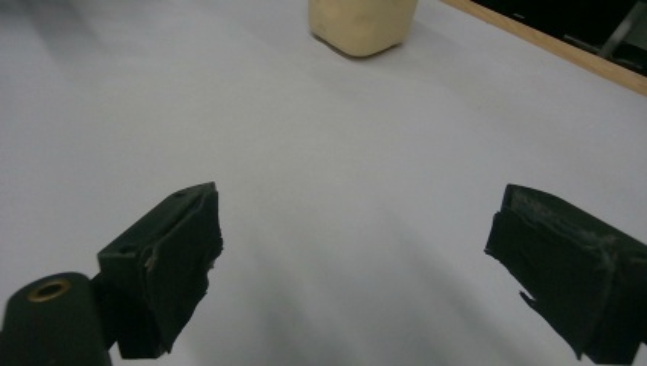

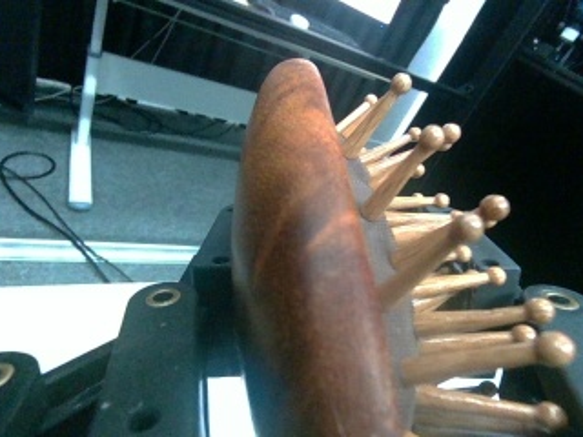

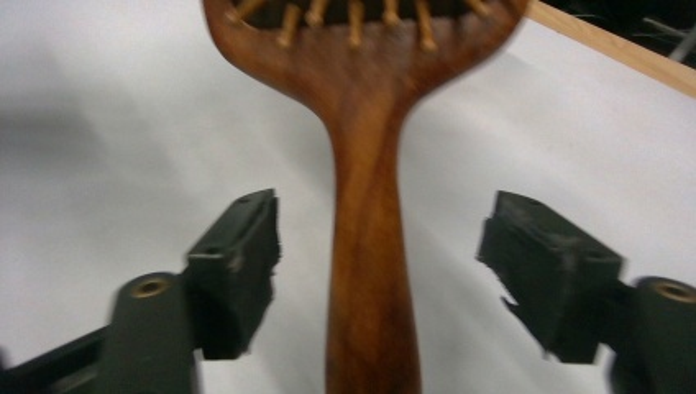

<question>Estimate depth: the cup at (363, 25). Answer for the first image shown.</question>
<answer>28.4 centimeters</answer>
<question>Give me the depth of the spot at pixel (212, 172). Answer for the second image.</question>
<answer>175.9 centimeters</answer>
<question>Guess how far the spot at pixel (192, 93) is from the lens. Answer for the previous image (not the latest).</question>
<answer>159.5 centimeters</answer>
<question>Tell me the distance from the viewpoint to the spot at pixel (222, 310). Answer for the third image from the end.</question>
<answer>15.8 centimeters</answer>
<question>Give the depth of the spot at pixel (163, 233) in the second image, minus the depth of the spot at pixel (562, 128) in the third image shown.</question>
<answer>109.3 centimeters</answer>
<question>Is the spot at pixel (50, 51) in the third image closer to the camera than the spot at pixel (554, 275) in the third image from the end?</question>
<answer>no</answer>
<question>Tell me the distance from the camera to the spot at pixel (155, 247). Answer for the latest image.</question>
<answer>19.7 centimeters</answer>
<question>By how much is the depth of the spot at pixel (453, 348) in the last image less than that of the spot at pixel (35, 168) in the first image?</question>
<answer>3.2 centimeters</answer>
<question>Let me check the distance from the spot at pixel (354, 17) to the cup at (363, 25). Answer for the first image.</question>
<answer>1.0 centimeters</answer>
